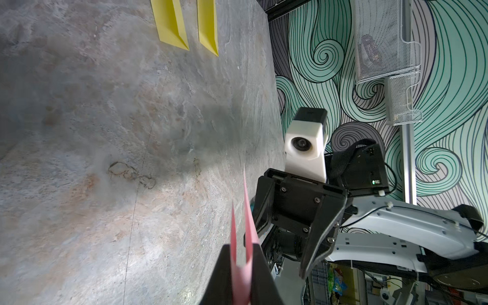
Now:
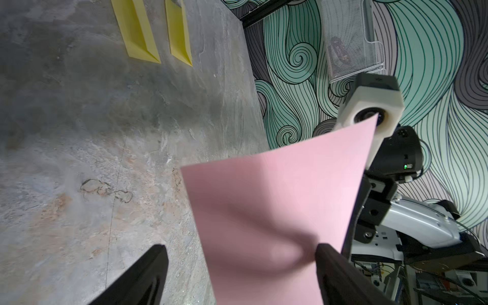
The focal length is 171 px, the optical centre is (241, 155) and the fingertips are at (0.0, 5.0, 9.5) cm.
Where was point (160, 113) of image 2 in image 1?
[185, 101]
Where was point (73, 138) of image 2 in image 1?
[104, 119]
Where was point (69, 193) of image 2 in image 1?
[97, 174]
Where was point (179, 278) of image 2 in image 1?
[193, 269]
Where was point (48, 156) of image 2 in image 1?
[81, 135]
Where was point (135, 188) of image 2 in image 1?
[158, 175]
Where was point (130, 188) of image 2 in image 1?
[153, 174]
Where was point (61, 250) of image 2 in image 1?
[88, 230]
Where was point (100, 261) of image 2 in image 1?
[122, 244]
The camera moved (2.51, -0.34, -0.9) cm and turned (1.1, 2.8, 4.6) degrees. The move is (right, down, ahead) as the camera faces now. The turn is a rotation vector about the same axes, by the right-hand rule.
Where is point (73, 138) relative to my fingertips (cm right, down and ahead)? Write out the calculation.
In image 1: (104, 119)
Lens distortion: small
Without the rotation = (104, 119) rotated by (-1.1, -2.8, -4.6) degrees = (88, 133)
Disparity in x = 88 - 73 = 15 px
Pixels from centre = 88 - 241 = -153 px
Depth = (focal length * move right - pixels from centre * move ahead) / disparity = (171 * 2.51 - (-153) * (-0.9)) / 15 = (429.21 - 137.7) / 15 = 291.51 / 15 = 19.4 cm
Right of the camera = (x - centre x) * depth / focal length = (73 - 241) * 19.4 / 171 = -19.1 cm
Down from the camera = (y - centre y) * depth / focal length = (138 - 155) * 19.4 / 171 = -1.9 cm
Offset = (right, down, depth) - fingertips = (-19.1, -1.9, 19.4) - (0.0, 5.0, 9.5) = (-19.1, -6.9, 9.9) cm
Would closing now pinch that exact spot? no
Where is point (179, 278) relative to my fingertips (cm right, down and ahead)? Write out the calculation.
In image 1: (193, 269)
Lens distortion: small
Without the rotation = (193, 269) rotated by (-1.1, -2.8, -4.6) degrees = (193, 279)
Disparity in x = 193 - 179 = 14 px
Pixels from centre = 193 - 241 = -48 px
Depth = (focal length * move right - pixels from centre * move ahead) / disparity = (171 * 2.51 - (-48) * (-0.9)) / 14 = (429.21 - 43.2) / 14 = 386.01 / 14 = 27.6 cm
Right of the camera: about -10.0 cm
Down from the camera: about 18.6 cm
Offset = (right, down, depth) - fingertips = (-10.0, 18.6, 27.6) - (0.0, 5.0, 9.5) = (-10.0, 13.6, 18.1) cm
Would closing now pinch that exact spot? no
